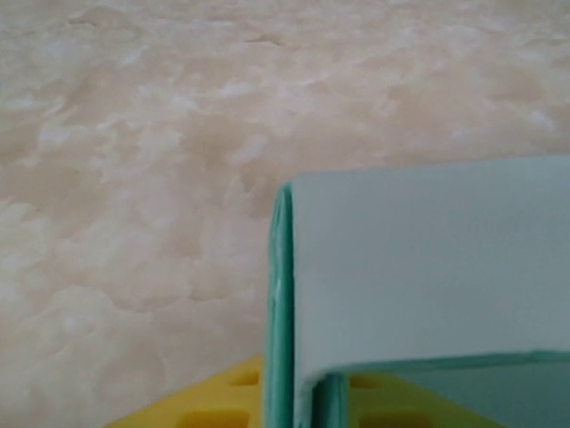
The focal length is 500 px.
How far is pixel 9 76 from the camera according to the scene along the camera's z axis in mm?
358

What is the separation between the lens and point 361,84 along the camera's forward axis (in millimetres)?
295

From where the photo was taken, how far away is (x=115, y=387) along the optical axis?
0.669 ft

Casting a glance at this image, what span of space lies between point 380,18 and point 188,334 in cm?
24.6

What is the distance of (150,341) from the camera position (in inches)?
8.41

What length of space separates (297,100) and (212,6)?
13.6 centimetres

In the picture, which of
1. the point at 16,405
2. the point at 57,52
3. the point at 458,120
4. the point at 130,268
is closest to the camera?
the point at 16,405

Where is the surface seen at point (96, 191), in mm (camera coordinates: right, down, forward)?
(-103, -12, 273)

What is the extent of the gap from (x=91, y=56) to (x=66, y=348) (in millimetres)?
227

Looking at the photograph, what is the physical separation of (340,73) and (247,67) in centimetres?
6.2

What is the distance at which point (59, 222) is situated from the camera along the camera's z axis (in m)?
0.263

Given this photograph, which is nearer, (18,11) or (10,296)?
(10,296)

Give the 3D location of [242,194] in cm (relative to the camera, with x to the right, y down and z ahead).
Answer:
(-2.2, -1.0, 25.6)

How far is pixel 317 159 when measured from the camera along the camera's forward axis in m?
0.264

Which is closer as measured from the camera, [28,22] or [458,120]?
[458,120]

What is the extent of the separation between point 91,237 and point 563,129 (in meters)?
0.249

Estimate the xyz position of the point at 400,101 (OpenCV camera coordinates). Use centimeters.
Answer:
(6.7, -6.5, 28.1)

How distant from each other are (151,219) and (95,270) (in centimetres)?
3.6

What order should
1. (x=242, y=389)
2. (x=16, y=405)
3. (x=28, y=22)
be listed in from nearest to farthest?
1. (x=242, y=389)
2. (x=16, y=405)
3. (x=28, y=22)

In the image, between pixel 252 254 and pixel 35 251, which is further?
pixel 35 251

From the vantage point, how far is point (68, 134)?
30.7 centimetres

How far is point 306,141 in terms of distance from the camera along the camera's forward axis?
27.3 cm

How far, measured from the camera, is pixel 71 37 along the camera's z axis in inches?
14.92
